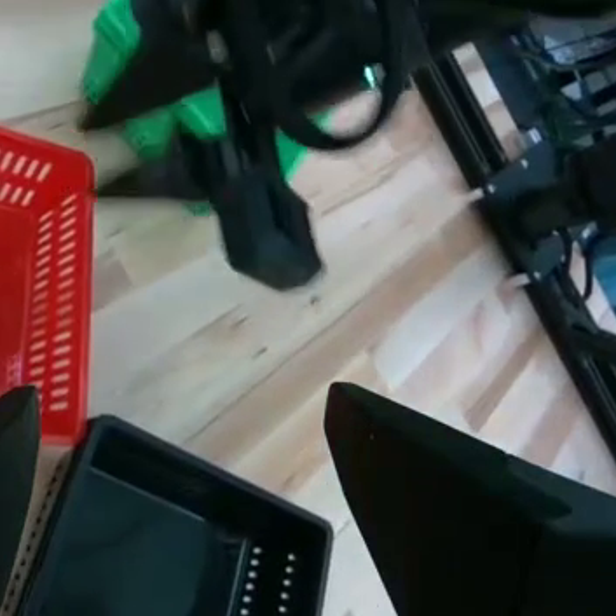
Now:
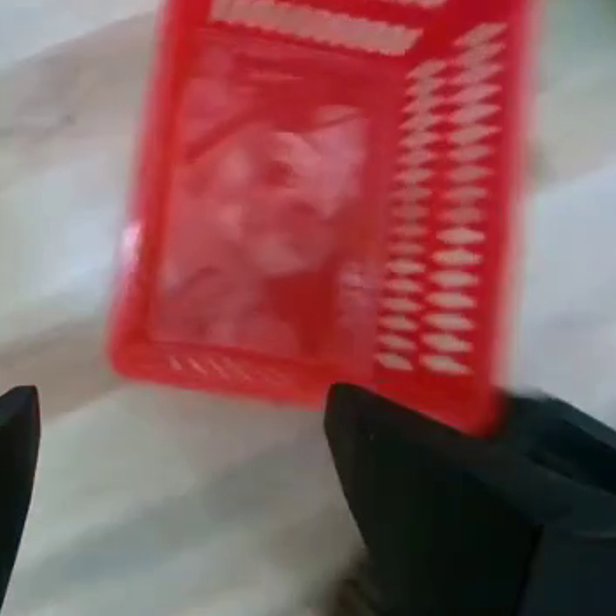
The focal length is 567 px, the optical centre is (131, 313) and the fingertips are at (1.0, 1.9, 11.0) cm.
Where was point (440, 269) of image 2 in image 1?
[59, 347]
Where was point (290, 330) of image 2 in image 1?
out of view
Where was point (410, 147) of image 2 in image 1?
[39, 267]
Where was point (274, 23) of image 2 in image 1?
out of view
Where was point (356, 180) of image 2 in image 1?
[8, 289]
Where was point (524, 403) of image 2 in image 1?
[93, 421]
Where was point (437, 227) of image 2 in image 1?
[56, 320]
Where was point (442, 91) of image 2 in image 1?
[50, 231]
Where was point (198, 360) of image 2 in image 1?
out of view
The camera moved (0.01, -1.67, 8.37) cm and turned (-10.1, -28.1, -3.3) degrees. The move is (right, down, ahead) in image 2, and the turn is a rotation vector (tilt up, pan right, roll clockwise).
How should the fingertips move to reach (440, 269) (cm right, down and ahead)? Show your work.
Same point in image 1: (59, 347)
Lens distortion: small
Without the rotation = (59, 347) rotated by (10.1, 28.1, 3.3) degrees = (349, 248)
Disparity in x = 349 - 440 = -91 px
Pixels from centre = 349 - 131 = 218 px
Depth = (focal length * move right - pixels from centre * move ahead) / disparity = (567 * 0.01 - 218 * 8.37) / (-91) = (5.67 - 1824.66) / (-91) = -1818.99 / (-91) = 20.0 cm
Right of the camera = (x - centre x) * depth / focal length = (440 - 131) * 20.0 / 567 = 10.9 cm
Down from the camera = (y - centre y) * depth / focal length = (269 - 313) * 20.0 / 567 = -1.6 cm
Offset = (right, down, depth) - fingertips = (10.9, -1.6, 20.0) - (1.0, 1.9, 11.0) = (9.9, -3.5, 9.0) cm
Would the fingertips close on that exact spot? no
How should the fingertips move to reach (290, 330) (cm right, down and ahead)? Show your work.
Same point in image 1: out of view, so can't triangulate
Estimated depth: about 21.8 cm
Right of the camera = (x - centre x) * depth / focal length = (290 - 131) * 21.8 / 567 = 6.1 cm
Down from the camera = (y - centre y) * depth / focal length = (330 - 313) * 21.8 / 567 = 0.7 cm
Offset = (right, down, depth) - fingertips = (6.1, 0.7, 21.8) - (1.0, 1.9, 11.0) = (5.1, -1.2, 10.8) cm
Would the fingertips close on that exact spot? no
